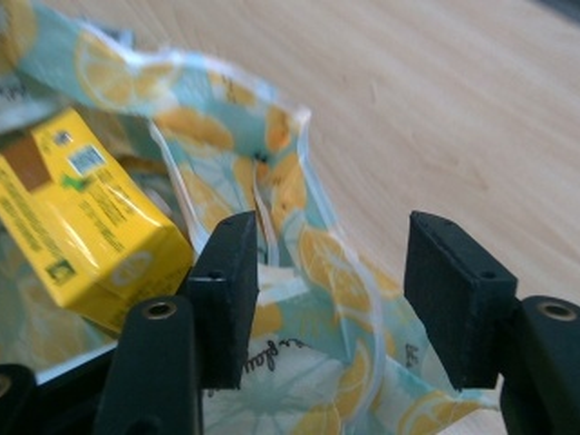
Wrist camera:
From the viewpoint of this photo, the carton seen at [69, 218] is 12.5 cm away.
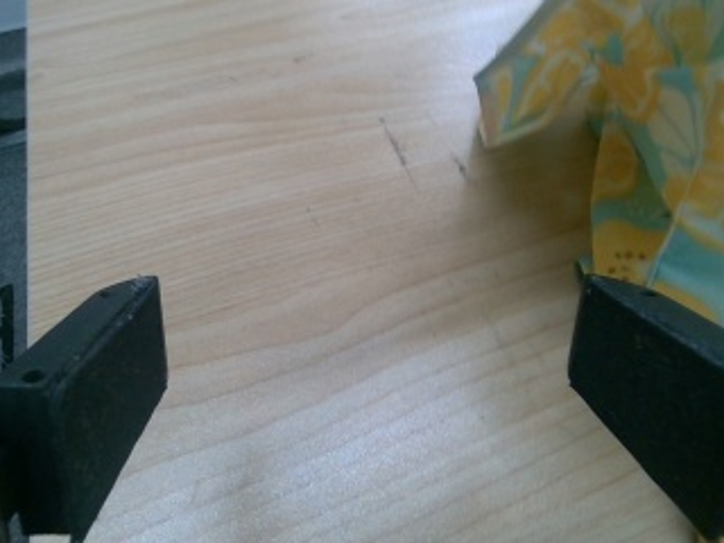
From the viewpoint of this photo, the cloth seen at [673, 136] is 14.5 cm away.
